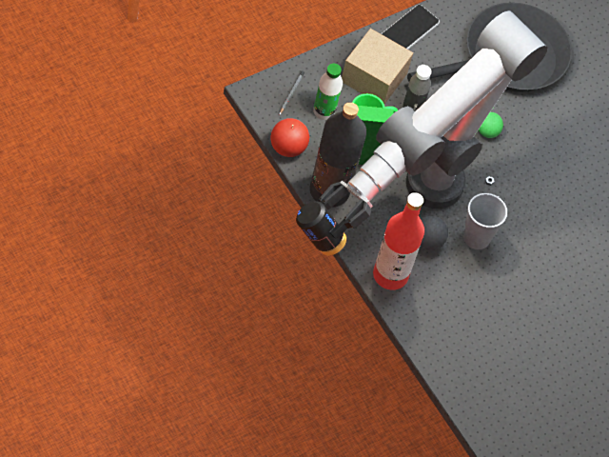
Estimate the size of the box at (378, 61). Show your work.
Actual size ≈ 13.2 cm
Edge pixels: (361, 92), (391, 40)
Apparent size = √((391 − 361)² + (92 − 40)²) = 60 px
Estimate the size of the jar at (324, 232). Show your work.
Actual size ≈ 11.9 cm
Edge pixels: (303, 206), (339, 250)
Apparent size = √((339 − 303)² + (250 − 206)²) = 57 px
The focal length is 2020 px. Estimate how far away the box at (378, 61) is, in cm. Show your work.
Depth = focal length × actual size / apparent size = 2020 × 13.2 / 60 = 444.4 cm
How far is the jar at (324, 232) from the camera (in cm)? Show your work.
Depth = focal length × actual size / apparent size = 2020 × 11.9 / 57 = 421.7 cm
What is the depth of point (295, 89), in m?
4.46
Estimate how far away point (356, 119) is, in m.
4.10
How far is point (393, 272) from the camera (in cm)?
417.3
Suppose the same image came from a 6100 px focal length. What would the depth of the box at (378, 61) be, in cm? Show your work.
Depth = focal length × actual size / apparent size = 6100 × 13.2 / 60 = 1342.0 cm
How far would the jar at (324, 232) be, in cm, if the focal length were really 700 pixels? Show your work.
Depth = focal length × actual size / apparent size = 700 × 11.9 / 57 = 146.1 cm
